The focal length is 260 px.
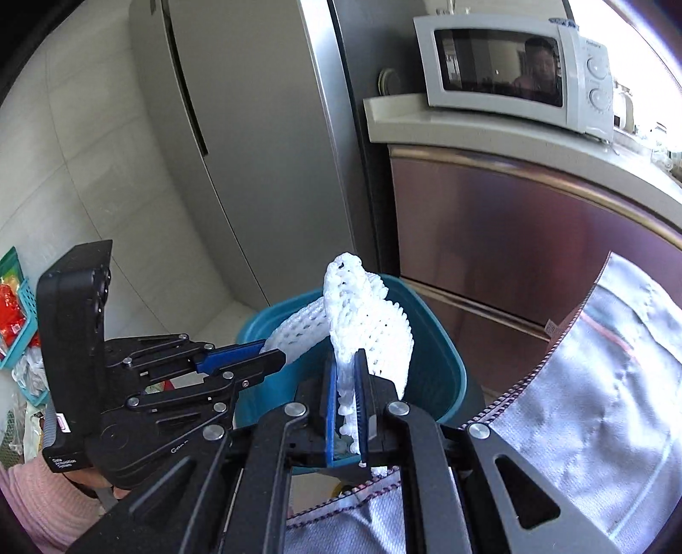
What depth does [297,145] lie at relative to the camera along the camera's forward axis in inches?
17.53

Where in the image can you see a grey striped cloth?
(597,405)

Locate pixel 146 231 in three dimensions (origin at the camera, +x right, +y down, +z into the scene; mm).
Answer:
(-924, -299, 952)

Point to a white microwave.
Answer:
(512, 73)

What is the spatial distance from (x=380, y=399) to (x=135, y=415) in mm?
125

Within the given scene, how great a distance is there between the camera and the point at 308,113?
1.250ft

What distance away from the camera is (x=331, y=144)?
40.7 cm

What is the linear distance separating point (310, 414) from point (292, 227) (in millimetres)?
611

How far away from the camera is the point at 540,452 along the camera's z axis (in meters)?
0.095

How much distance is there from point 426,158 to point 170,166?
107.6 cm

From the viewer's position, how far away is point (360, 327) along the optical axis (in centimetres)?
15.5

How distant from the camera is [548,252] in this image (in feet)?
1.188

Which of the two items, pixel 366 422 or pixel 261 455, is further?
pixel 366 422

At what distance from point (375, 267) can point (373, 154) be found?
0.281 meters

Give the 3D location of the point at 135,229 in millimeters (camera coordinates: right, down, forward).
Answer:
(-960, -304, 902)

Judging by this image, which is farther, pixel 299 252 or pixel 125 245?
pixel 125 245

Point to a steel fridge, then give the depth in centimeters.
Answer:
(256, 149), 51.7 centimeters

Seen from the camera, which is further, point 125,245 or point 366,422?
point 125,245

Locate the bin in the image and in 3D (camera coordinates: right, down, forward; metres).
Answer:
(435, 362), at (0.094, 0.069, 0.249)

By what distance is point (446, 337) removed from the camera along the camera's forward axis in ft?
0.749

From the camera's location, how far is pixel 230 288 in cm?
138.9
